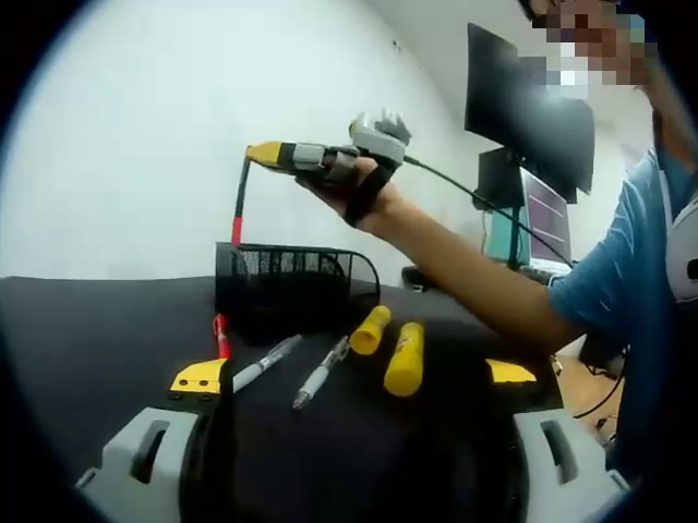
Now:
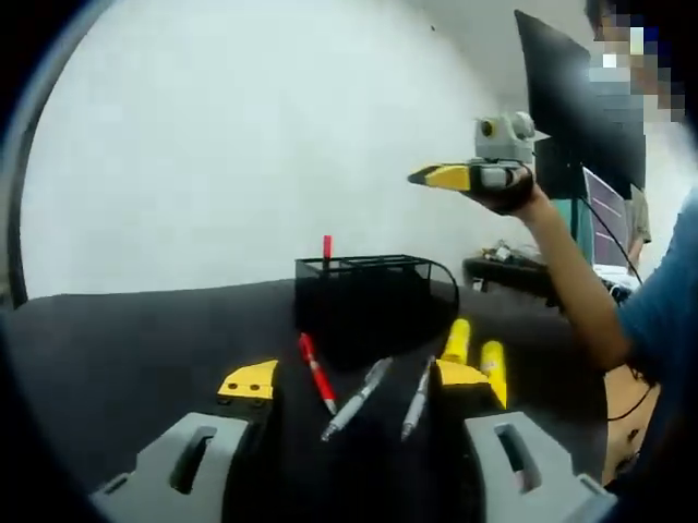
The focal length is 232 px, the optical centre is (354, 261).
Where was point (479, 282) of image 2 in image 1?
[419, 289]
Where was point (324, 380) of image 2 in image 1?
[228, 351]
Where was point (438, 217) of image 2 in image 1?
hidden
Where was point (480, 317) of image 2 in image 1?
[407, 308]
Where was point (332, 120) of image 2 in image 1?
[274, 121]
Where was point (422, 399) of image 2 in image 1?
[325, 372]
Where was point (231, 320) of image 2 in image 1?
[158, 303]
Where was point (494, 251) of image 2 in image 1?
hidden
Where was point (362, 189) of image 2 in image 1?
[297, 189]
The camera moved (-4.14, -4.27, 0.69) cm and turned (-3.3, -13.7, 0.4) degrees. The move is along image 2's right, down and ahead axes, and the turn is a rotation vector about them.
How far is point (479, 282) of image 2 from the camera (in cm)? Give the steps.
In image 1: (419, 289)
Lens distortion: too large to triangulate
Depth by eye ≈ 124.2 cm
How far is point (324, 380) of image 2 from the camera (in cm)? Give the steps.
In image 1: (228, 351)
Lens distortion: too large to triangulate
Depth by eye ≈ 19.7 cm
